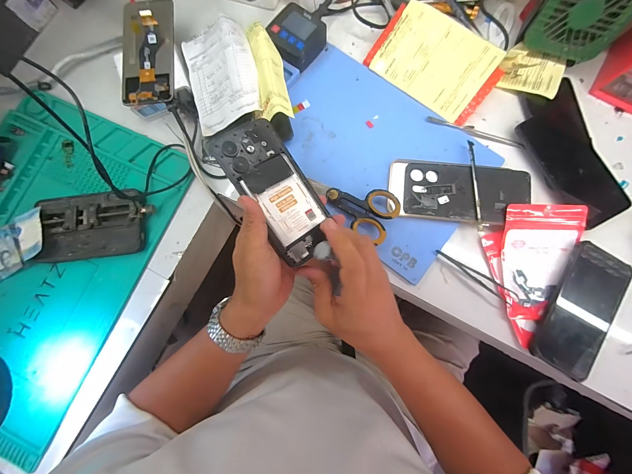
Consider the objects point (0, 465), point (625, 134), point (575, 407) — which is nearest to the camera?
point (0, 465)

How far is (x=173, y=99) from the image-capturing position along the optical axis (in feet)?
1.261

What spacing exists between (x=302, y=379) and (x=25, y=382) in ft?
1.191

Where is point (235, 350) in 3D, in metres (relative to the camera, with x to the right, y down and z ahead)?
(-0.091, 0.128, 0.312)

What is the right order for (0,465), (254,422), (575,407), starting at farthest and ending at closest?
(575,407), (0,465), (254,422)

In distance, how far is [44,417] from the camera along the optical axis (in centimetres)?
35.4

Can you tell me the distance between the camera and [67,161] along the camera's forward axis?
409mm

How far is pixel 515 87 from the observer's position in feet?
1.327

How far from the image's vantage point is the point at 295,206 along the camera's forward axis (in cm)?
31.5

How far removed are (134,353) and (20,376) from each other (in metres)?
0.134

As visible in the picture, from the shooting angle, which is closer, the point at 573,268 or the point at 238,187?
the point at 238,187

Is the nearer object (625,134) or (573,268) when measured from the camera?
(573,268)

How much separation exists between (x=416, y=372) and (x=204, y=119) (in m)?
0.422

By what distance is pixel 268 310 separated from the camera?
302 millimetres

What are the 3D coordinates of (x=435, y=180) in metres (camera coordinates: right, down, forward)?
(0.164, -0.078, 0.379)

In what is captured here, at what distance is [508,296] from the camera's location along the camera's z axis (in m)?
0.361

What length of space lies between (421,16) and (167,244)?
479 millimetres

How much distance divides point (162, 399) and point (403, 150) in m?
0.436

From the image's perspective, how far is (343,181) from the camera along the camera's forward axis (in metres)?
0.381

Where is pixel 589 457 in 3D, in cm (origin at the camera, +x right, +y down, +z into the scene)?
(70.7, 57.0, 71.3)

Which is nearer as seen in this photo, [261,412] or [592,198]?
[261,412]

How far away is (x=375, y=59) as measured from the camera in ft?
1.342

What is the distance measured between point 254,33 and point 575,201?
0.486m
